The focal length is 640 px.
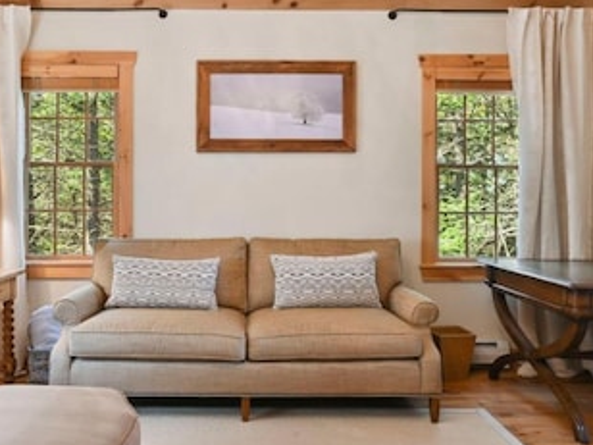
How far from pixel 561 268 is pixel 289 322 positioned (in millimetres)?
1578

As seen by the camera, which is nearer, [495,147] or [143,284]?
[143,284]

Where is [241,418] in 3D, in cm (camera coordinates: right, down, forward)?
(-30, 102, 336)

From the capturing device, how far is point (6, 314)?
392 centimetres

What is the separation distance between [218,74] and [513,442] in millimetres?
2768

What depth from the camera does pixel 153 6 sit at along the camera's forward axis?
4141 millimetres

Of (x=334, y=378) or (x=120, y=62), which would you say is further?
(x=120, y=62)

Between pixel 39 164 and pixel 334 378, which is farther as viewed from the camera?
pixel 39 164

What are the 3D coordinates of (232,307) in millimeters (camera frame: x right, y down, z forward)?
(-409, 520, 3947)

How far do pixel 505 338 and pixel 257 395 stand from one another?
77.9 inches

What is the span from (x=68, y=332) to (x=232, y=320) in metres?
0.87

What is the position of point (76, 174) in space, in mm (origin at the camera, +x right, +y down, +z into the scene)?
(-1543, -337, 4321)

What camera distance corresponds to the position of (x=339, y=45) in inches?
170

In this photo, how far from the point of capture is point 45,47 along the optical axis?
414 centimetres

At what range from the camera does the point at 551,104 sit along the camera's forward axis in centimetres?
431

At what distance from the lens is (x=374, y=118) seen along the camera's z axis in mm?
4356

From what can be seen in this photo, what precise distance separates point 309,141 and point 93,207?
5.12 feet

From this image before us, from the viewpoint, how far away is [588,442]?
3.20 metres

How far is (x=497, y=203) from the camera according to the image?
462 centimetres

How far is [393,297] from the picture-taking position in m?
3.85

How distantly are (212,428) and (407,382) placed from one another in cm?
102
